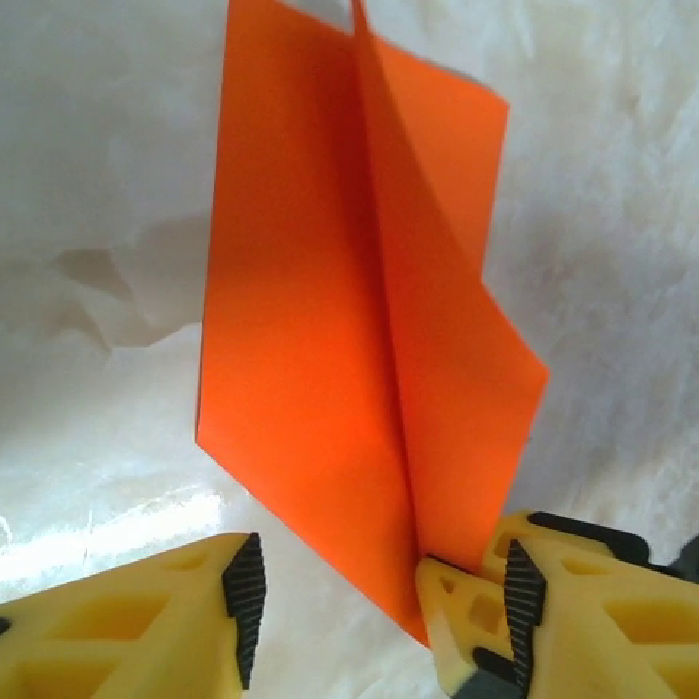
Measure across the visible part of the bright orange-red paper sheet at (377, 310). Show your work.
True size ≈ 15.9 cm
Edge pixels: (356, 585), (398, 49)
Size in the image = √((398 − 356)² + (585 − 49)²) = 538 px
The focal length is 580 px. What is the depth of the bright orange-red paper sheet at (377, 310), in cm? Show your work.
Depth = focal length × true size / size in the image = 580 × 15.9 / 538 = 17.1 cm
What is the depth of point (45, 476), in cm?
11.3
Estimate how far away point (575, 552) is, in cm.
8.2
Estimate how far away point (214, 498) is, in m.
0.14
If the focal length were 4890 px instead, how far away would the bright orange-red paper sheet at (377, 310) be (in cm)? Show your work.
Depth = focal length × true size / size in the image = 4890 × 15.9 / 538 = 144.5 cm
